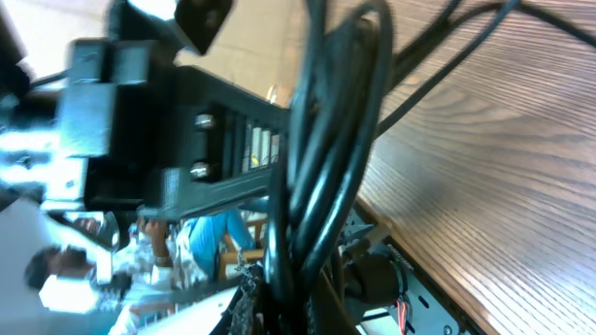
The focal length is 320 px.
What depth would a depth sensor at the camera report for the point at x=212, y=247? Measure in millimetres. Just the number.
1745
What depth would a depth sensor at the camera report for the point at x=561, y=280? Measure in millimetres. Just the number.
259
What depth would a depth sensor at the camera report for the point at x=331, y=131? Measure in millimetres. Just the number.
79
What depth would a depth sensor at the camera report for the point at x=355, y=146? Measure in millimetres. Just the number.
79
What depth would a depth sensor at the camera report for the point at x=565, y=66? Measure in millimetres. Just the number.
258
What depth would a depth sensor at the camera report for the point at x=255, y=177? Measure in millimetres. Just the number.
132
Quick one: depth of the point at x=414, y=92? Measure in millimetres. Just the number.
381
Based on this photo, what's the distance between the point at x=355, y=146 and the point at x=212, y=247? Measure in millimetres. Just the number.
1793
